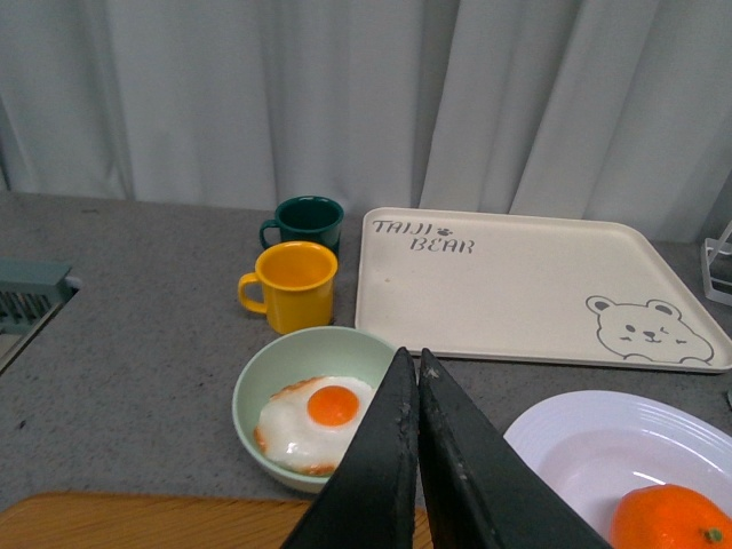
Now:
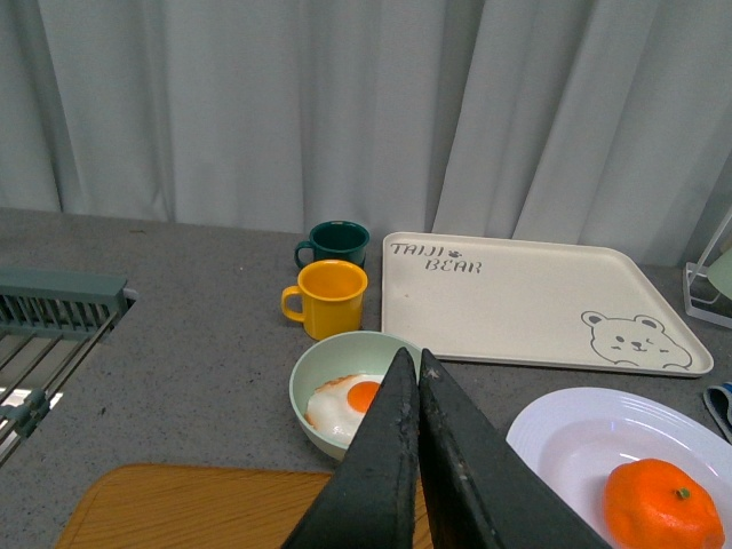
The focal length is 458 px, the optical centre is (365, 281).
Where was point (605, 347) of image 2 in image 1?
[613, 338]
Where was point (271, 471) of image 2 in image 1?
[211, 500]
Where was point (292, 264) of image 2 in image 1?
[259, 246]
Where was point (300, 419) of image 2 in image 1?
[241, 438]
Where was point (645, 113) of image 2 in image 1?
[664, 66]
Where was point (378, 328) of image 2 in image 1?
[351, 320]
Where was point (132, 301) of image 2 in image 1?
[75, 290]
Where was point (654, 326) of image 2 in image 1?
[670, 313]
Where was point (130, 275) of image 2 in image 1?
[76, 260]
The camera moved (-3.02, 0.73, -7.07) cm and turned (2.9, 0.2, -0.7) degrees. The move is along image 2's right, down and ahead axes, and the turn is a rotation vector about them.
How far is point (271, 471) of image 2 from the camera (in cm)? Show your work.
In image 1: (211, 500)
Lens distortion: small
With the camera's turn undone = (211, 500) rotated by (-2.9, -0.2, 0.7) degrees = (202, 528)
Disparity in x = 202 - 271 = -69 px
Pixels from centre = 202 - 365 = -163 px
Depth = (focal length · move right - pixels from centre · move ahead) / disparity = (458 · (-3.02) - (-163) · (-7.07)) / (-69) = (-1383.16 - 1152.41) / (-69) = -2535.57 / (-69) = 36.7 cm
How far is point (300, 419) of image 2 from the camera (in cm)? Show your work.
In image 1: (241, 438)
Lens distortion: small
With the camera's turn undone = (241, 438) rotated by (-2.9, -0.2, 0.7) degrees = (235, 463)
Disparity in x = 235 - 300 = -65 px
Pixels from centre = 235 - 365 = -130 px
Depth = (focal length · move right - pixels from centre · move ahead) / disparity = (458 · (-3.02) - (-130) · (-7.07)) / (-65) = (-1383.16 - 919.1) / (-65) = -2302.26 / (-65) = 35.4 cm
